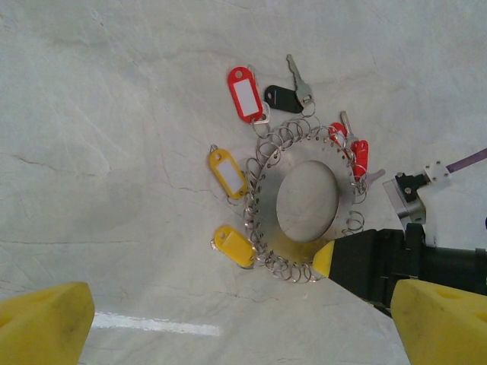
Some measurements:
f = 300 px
<question>How far is the yellow tag at (230, 242) laterally from where the fingertips are? Report lengths in cm.</question>
<answer>0.8 cm left</answer>
<question>Compute the depth of the yellow tag at (230, 242) in camera coordinates. Report lengths in cm.</question>
<answer>26.7 cm</answer>
